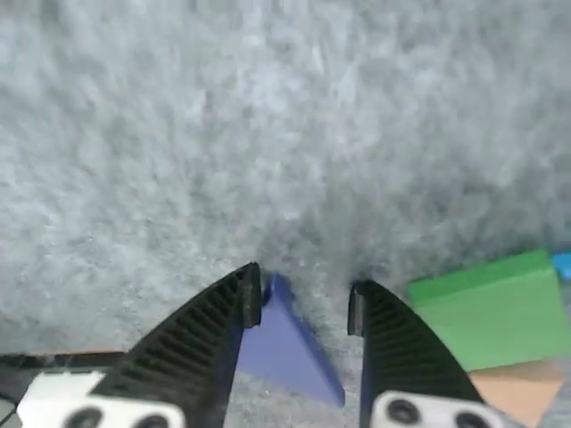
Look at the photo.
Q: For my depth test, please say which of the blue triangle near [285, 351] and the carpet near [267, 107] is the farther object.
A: The blue triangle
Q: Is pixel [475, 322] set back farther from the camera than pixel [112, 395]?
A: Yep
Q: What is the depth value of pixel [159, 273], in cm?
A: About 13.2 cm
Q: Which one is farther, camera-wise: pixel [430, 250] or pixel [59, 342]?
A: Pixel [59, 342]
